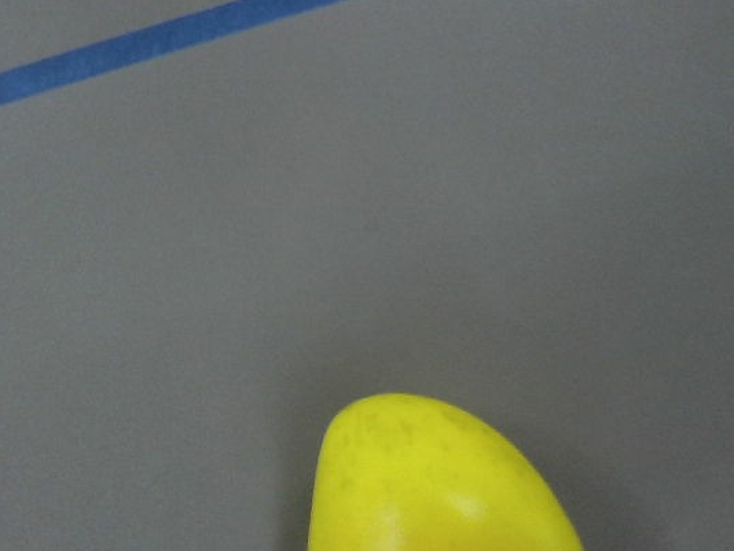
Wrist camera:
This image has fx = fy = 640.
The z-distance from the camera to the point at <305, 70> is 18.7 cm.
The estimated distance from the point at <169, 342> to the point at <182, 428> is 2.4 cm.
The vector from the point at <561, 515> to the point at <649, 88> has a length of 12.3 cm.
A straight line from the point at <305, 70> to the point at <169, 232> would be 6.1 cm long.
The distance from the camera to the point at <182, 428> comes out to 17.3 cm.
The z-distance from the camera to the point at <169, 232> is 18.1 cm.
